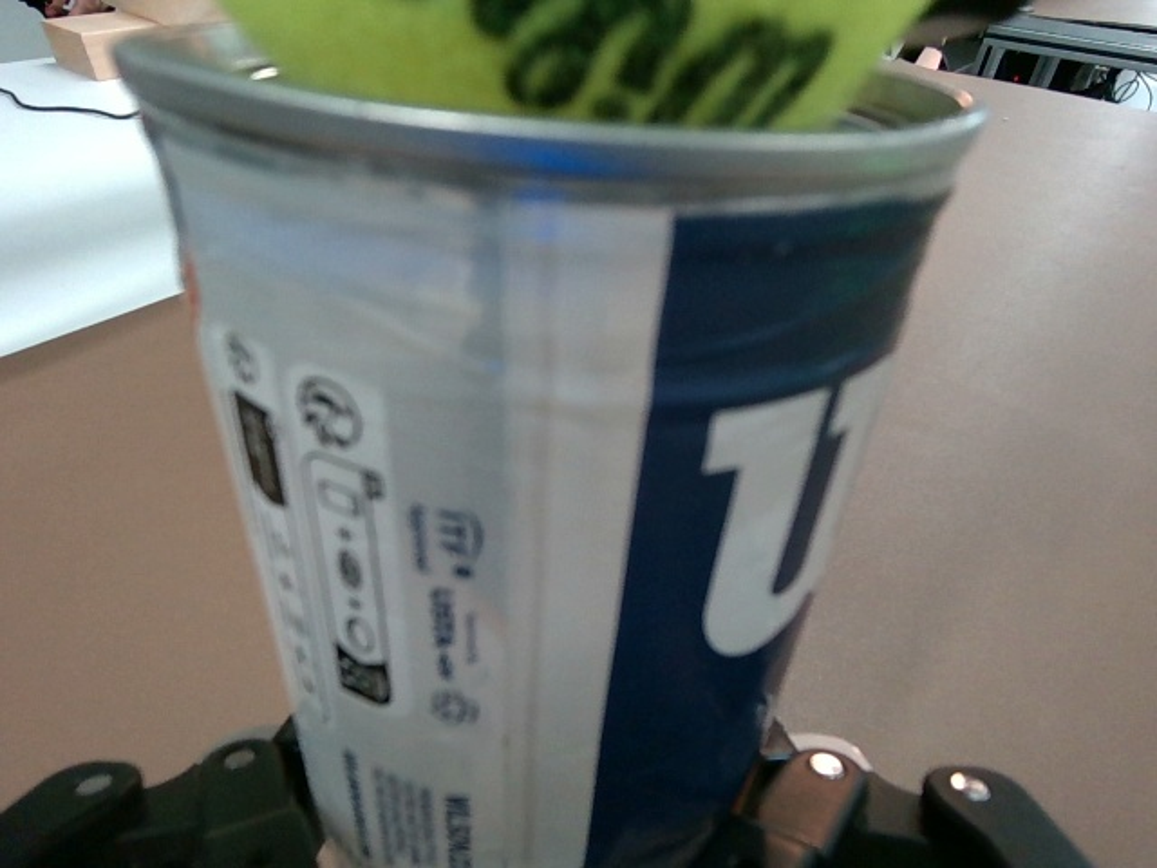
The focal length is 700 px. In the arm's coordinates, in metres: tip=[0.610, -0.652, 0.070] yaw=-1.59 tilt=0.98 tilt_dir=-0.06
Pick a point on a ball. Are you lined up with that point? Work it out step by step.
Ball: at (579, 51)
Spot straight below the gripper: (540, 835)
Gap right in the picture: about 0.005 m
Gap up in the picture: about -0.028 m (measured in the arm's xy plane; from this camera angle, the point appears above the landing spot)
Picture right, in the arm's axes = (cos(yaw), sin(yaw)) = (cos(-1.59), sin(-1.59)) = (-0.019, -1.000)
Picture up, in the arm's axes = (-sin(yaw), cos(yaw)) = (1.000, -0.019)
Move = gap right * picture right + gap up * picture up = 0.005 * (-0.019, -1.000) + (-0.028) * (1.000, -0.019) = (-0.028, -0.004) m
Target = tip + move = (0.610, -0.652) + (-0.028, -0.004) = (0.582, -0.656) m
Distance to move = sqrt((-0.028)^2 + (-0.004)^2) = 0.028 m
Lined up (within 0.02 m)? 0.028 >= 0.02, so no
